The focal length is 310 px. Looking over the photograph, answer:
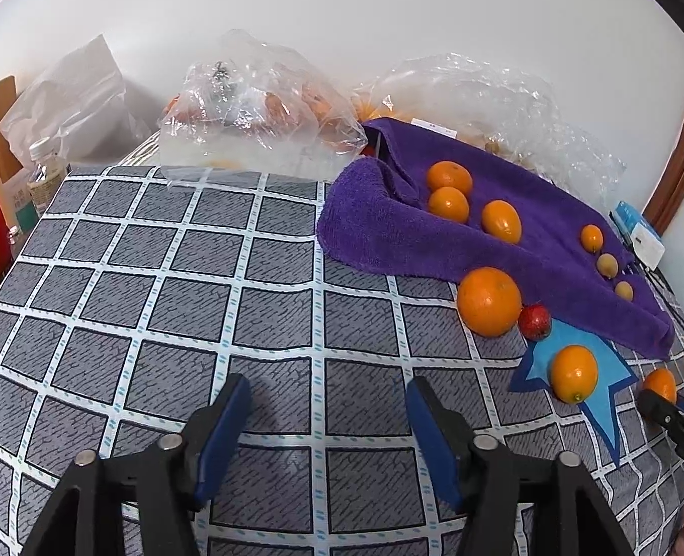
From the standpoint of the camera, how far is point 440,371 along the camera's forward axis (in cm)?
13.9

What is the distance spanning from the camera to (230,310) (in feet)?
0.457

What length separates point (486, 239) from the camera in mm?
163

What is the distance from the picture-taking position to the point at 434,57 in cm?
30.8

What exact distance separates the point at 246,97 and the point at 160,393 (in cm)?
25.7

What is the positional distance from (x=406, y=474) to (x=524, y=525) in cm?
6.7

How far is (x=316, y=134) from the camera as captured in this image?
25.3cm

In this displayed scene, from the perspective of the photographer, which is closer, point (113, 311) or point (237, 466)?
point (237, 466)

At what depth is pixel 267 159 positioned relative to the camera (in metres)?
0.232

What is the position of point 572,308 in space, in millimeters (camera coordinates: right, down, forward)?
(164, 18, 175)

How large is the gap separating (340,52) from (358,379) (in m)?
0.431

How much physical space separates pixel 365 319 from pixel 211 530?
0.378 feet

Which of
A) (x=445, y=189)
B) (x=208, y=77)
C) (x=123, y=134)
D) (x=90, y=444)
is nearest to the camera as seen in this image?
(x=90, y=444)

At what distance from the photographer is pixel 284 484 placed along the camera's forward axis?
9.0 cm

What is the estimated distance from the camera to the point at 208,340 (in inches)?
4.95

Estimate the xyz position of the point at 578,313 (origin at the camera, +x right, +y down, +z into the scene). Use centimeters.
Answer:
(17.3, 2.1, 17.7)

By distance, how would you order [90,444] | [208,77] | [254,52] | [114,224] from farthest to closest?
[254,52] > [208,77] > [114,224] > [90,444]

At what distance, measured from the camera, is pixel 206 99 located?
0.224 meters

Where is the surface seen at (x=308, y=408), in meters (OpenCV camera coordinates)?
(-0.013, 0.051, 0.113)

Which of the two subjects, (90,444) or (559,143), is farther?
(559,143)

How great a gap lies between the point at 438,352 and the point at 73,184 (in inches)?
10.90

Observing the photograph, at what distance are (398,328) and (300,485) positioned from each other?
8.9cm

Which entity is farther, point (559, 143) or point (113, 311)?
point (559, 143)
